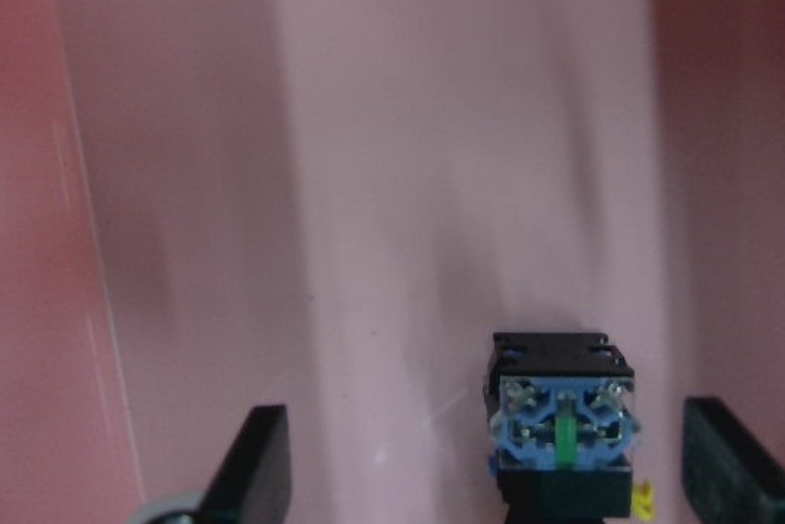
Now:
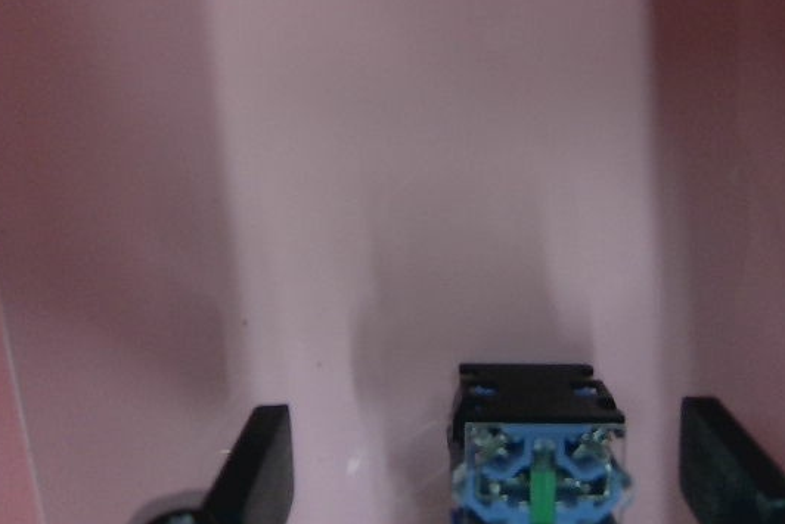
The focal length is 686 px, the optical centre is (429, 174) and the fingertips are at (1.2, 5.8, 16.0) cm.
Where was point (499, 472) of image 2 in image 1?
[528, 418]
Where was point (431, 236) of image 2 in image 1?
[469, 228]
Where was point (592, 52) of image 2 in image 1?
[605, 68]
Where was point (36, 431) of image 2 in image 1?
[133, 392]
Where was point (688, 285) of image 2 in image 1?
[691, 270]
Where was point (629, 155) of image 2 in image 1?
[638, 157]
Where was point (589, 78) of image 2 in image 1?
[602, 91]
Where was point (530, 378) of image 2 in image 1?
[554, 343]
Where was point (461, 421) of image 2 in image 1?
[496, 376]
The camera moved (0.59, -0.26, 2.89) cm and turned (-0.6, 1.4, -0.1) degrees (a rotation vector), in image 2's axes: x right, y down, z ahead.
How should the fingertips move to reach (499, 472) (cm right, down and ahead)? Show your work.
In image 1: (528, 418)
Lens distortion: small
Without the rotation = (528, 418) rotated by (0.6, -1.4, 0.1) degrees = (510, 409)
Shift in y = 409 - 472 = -63 px
Pixels from centre = 409 - 174 = 235 px
Depth = (focal length × move down - pixels from centre × move ahead) / shift = (686 × (-0.26) - 235 × 2.89) / (-63) = (-178.36 - 679.15) / (-63) = -857.51 / (-63) = 13.6 cm
Right of the camera = (x - centre x) × depth / focal length = (499 - 429) × 13.6 / 686 = 1.4 cm
Down from the camera = (y - centre y) × depth / focal length = (472 - 174) × 13.6 / 686 = 5.9 cm
From the fingertips = (right, down, depth) - fingertips = (1.4, 5.9, 13.6) - (1.2, 5.8, 16.0) = (0.2, 0.1, -2.4) cm
Between the fingers? yes
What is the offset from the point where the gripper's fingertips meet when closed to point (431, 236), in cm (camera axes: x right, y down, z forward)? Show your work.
In image 1: (469, 228)
Lens distortion: small
Without the rotation = (469, 228) rotated by (0.6, -1.4, 0.1) degrees = (452, 221)
Shift in x = 452 - 431 = 21 px
Pixels from centre = 452 - 429 = 23 px
Depth = (focal length × move right - pixels from centre × move ahead) / shift = (686 × 0.59 - 23 × 2.89) / 21 = (404.74 - 66.47) / 21 = 338.27 / 21 = 16.1 cm
Right of the camera = (x - centre x) × depth / focal length = (431 - 429) × 16.1 / 686 = 0.0 cm
Down from the camera = (y - centre y) × depth / focal length = (236 - 174) × 16.1 / 686 = 1.5 cm
From the fingertips = (right, down, depth) - fingertips = (0.0, 1.5, 16.1) - (1.2, 5.8, 16.0) = (-1.2, -4.3, 0.1) cm
Between the fingers? no
